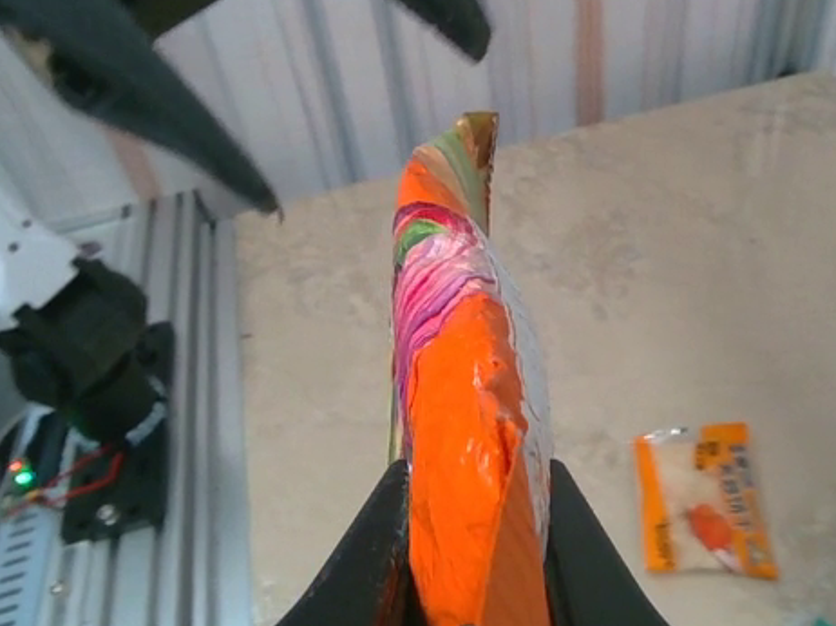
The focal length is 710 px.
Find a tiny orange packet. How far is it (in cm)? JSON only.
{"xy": [701, 516], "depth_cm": 43.7}
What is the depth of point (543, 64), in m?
0.82
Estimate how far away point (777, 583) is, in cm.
41.6
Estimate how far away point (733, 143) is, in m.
0.75
